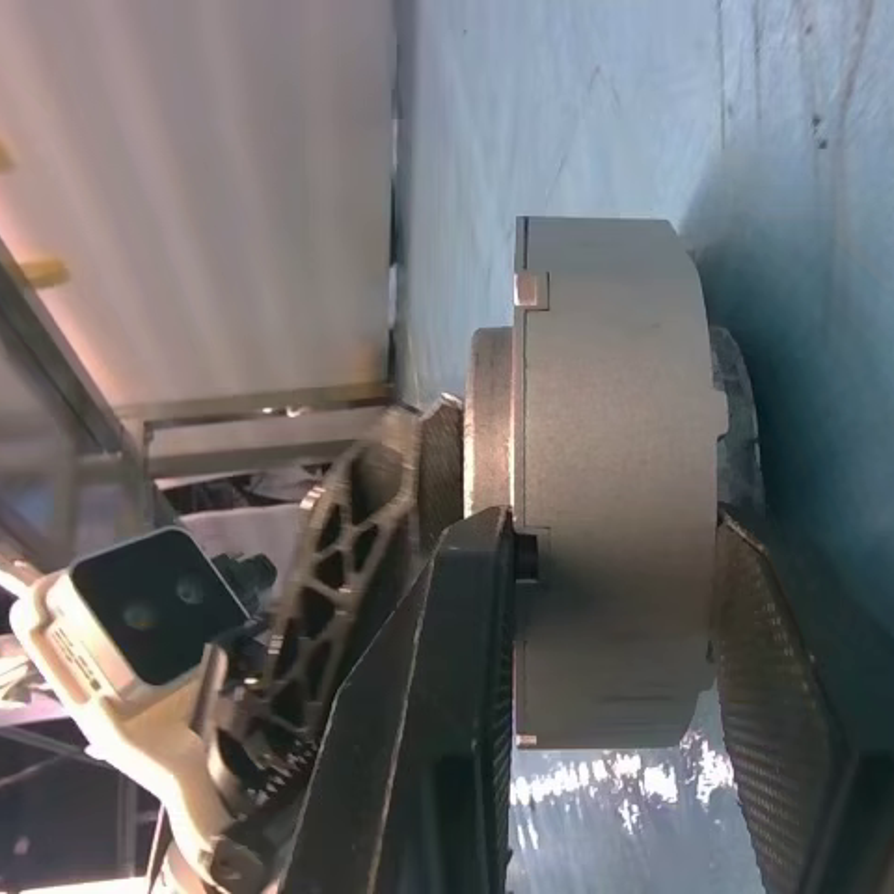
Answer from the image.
the motor housing width estimate: 3 cm.
the motor housing estimated length: 8 cm.
